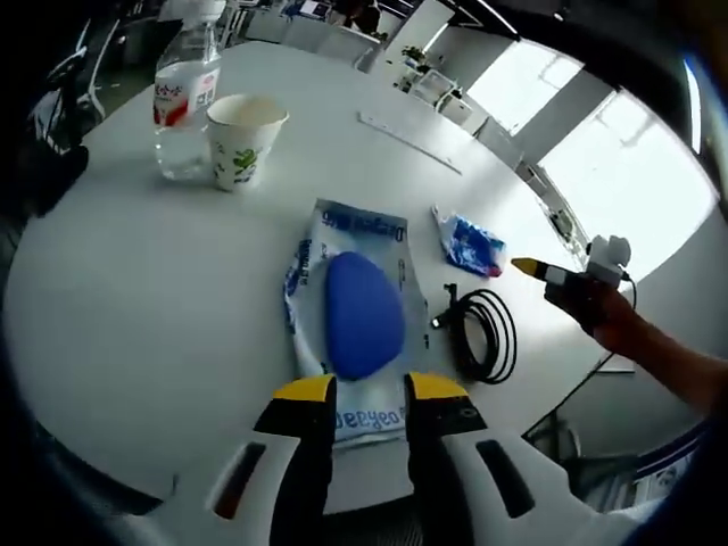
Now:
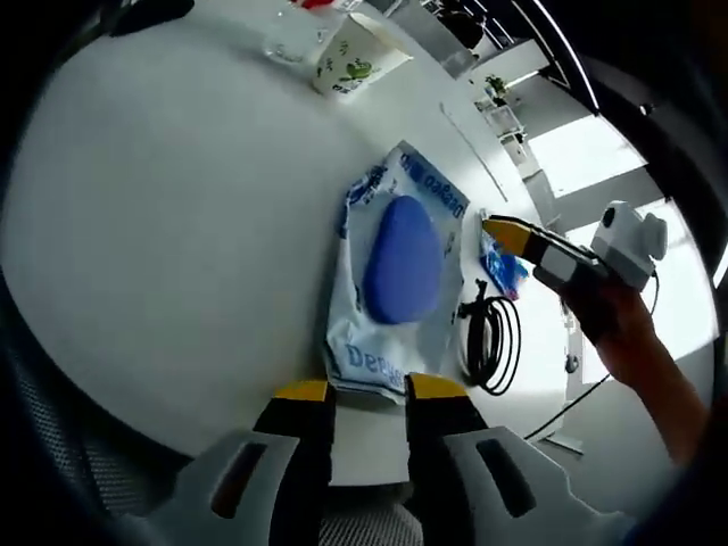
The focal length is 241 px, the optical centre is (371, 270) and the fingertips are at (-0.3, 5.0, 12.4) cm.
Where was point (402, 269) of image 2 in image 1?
[358, 327]
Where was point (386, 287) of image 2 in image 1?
[350, 351]
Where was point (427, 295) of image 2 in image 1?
[393, 335]
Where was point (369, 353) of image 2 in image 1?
[348, 412]
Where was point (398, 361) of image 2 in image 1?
[380, 404]
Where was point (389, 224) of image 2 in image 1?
[334, 291]
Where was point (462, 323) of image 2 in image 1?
[442, 334]
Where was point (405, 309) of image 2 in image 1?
[376, 360]
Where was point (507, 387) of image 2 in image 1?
[512, 368]
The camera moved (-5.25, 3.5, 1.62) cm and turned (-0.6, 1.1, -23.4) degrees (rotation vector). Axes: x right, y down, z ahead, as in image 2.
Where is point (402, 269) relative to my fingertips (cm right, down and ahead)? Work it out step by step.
Same point in image 1: (358, 327)
Lens distortion: small
Without the rotation = (358, 327) rotated by (0.6, -1.1, 23.4) degrees = (332, 314)
Shift in x = 332 - 402 = -70 px
Pixels from centre = 332 - 371 = -39 px
Depth = (focal length · move right - pixels from centre · move ahead) / shift = (241 · (-5.25) - (-39) · 1.62) / (-70) = (-1265.25 - (-63.18)) / (-70) = -1202.07 / (-70) = 17.2 cm
Right of the camera = (x - centre x) · depth / focal length = (402 - 371) · 17.2 / 241 = 2.2 cm
Down from the camera = (y - centre y) · depth / focal length = (269 - 270) · 17.2 / 241 = -0.1 cm
From the fingertips = (right, down, depth) - fingertips = (2.2, -0.1, 17.2) - (-0.3, 5.0, 12.4) = (2.5, -5.1, 4.8) cm
Would closing now pinch that exact spot? no
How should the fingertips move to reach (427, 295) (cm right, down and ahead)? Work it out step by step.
Same point in image 1: (393, 335)
Lens distortion: small
Without the rotation = (393, 335) rotated by (0.6, -1.1, 23.4) degrees = (361, 335)
Shift in x = 361 - 427 = -66 px
Pixels from centre = 361 - 371 = -10 px
Depth = (focal length · move right - pixels from centre · move ahead) / shift = (241 · (-5.25) - (-10) · 1.62) / (-66) = (-1265.25 - (-16.2)) / (-66) = -1249.05 / (-66) = 18.9 cm
Right of the camera = (x - centre x) · depth / focal length = (427 - 371) · 18.9 / 241 = 4.4 cm
Down from the camera = (y - centre y) · depth / focal length = (295 - 270) · 18.9 / 241 = 2.0 cm
From the fingertips = (right, down, depth) - fingertips = (4.4, 2.0, 18.9) - (-0.3, 5.0, 12.4) = (4.7, -3.0, 6.5) cm
Would closing now pinch that exact spot? no
